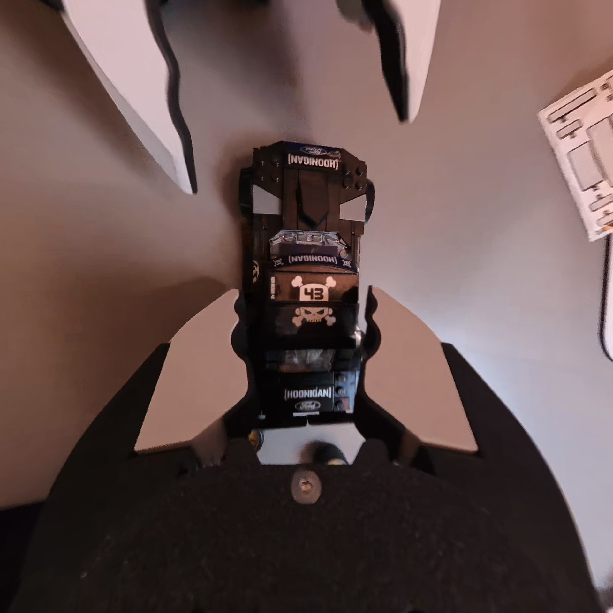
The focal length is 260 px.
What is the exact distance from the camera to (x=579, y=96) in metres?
0.19

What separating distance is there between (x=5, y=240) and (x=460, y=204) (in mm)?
290

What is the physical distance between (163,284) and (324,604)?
0.17 meters

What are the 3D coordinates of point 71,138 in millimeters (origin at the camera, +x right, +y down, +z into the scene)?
(-137, -98, 150)

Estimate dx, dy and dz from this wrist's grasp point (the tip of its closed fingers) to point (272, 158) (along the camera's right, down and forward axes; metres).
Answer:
(-0.018, -0.071, -0.006)

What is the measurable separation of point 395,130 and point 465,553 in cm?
21.3

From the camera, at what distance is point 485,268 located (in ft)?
0.63

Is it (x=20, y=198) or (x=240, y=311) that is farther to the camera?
(x=20, y=198)

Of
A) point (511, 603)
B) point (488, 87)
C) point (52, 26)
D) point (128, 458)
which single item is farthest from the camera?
point (488, 87)

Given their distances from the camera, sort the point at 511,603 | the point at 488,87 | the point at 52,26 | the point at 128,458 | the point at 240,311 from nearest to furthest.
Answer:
the point at 511,603, the point at 128,458, the point at 240,311, the point at 52,26, the point at 488,87

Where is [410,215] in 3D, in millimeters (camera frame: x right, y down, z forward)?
(73, -65, 182)

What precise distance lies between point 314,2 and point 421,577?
267 millimetres

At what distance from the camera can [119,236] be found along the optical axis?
0.16 metres

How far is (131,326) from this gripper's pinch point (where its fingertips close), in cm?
11.2

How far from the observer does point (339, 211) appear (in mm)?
144

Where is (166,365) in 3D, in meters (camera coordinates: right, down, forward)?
(-0.044, 0.019, 0.082)

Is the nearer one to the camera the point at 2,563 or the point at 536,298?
the point at 2,563

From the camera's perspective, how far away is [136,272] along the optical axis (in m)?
0.16

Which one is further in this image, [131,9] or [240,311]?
[240,311]

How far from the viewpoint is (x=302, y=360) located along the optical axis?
0.14m

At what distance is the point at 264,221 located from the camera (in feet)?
0.46

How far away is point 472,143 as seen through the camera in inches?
7.29

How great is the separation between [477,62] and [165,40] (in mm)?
211

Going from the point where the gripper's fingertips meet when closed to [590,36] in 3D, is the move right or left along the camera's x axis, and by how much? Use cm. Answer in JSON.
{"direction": "right", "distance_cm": 21.3}

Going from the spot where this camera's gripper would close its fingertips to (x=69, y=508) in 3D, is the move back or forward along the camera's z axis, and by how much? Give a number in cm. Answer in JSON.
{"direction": "back", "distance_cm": 9.4}

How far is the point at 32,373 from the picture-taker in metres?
0.15

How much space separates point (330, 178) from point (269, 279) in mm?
67
